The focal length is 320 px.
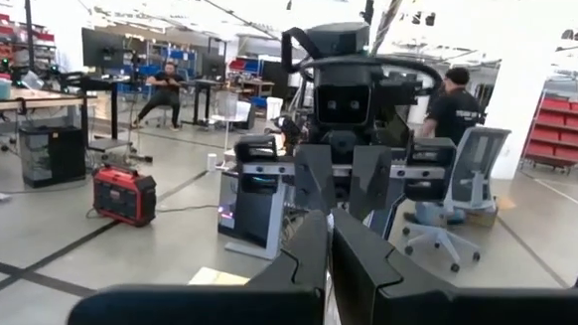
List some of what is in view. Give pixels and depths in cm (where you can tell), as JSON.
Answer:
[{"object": "person", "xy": [453, 104]}, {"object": "red generator", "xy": [124, 194], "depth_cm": 254.5}, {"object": "office chair", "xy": [455, 201], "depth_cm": 258.6}]

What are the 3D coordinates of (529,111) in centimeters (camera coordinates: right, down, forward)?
(345.8, -72.7, 448.7)

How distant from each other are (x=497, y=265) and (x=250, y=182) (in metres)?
3.129

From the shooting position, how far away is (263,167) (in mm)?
275

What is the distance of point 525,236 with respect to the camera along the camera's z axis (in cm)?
334.8

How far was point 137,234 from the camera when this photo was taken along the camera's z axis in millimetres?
2499

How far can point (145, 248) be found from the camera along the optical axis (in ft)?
7.609

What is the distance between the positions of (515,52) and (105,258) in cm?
541.3

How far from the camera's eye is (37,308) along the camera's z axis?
1.662 m

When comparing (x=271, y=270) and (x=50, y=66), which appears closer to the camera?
(x=271, y=270)

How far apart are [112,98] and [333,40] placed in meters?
4.798

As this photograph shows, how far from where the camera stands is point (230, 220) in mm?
2662

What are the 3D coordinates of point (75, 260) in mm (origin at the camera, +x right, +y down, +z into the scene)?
(-1370, 634, 2077)

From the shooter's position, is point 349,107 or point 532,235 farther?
point 532,235

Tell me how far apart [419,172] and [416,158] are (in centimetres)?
1.2

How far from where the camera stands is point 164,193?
3298 mm

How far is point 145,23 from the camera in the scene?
497.8cm

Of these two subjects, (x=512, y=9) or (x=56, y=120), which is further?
(x=512, y=9)
